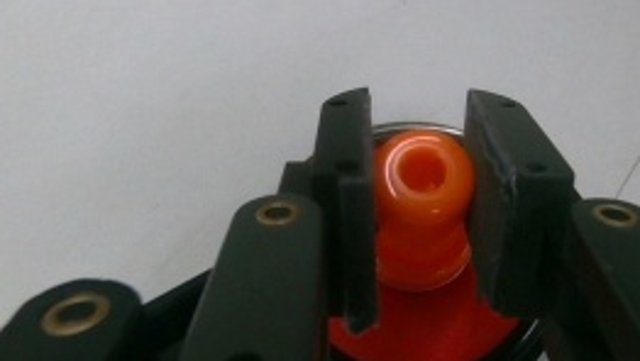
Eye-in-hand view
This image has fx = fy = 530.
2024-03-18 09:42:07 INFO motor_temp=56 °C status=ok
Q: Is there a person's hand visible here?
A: No, there isn't.
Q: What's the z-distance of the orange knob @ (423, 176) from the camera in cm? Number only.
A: 9.7
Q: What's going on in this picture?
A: A dark gripper has its two jaws on either side of a shiny orange knob-like object, above a red surface with a metallic rim, against a plain pale background.
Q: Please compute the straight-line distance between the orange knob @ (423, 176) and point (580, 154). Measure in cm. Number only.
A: 6.6
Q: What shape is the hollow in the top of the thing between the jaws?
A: Round
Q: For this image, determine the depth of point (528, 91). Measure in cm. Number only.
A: 14.9
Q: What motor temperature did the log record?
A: The log recorded a motor temperature of 56 °C.
